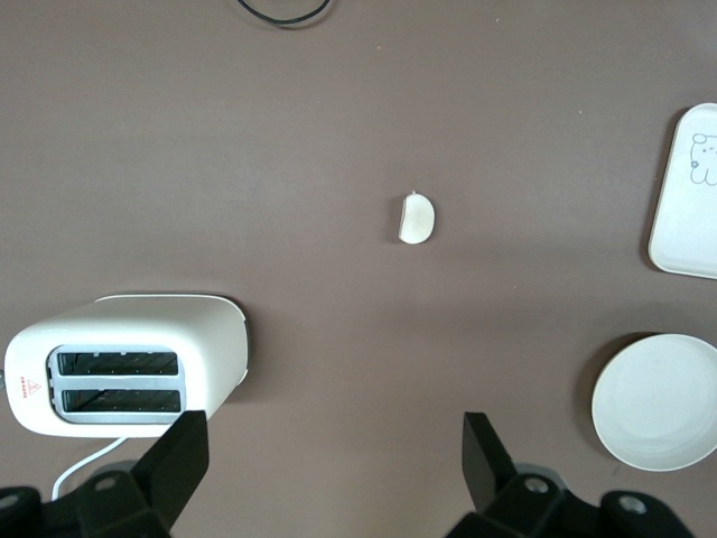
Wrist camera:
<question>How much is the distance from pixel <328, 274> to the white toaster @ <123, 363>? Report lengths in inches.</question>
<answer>roughly 10.6 inches</answer>
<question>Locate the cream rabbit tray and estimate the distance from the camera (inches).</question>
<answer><689, 191>, 22.7 inches</answer>
